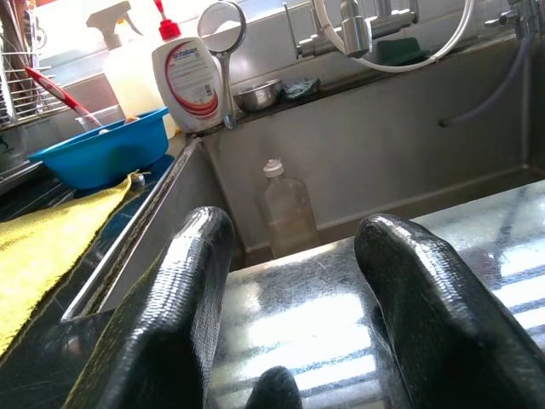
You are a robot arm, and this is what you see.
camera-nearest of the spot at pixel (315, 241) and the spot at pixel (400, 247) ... the spot at pixel (400, 247)
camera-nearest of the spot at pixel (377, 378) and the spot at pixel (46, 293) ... the spot at pixel (377, 378)
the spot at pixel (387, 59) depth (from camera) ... 21.9 inches
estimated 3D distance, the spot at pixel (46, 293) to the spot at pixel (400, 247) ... 7.8 inches
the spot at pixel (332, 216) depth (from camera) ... 25.0 inches
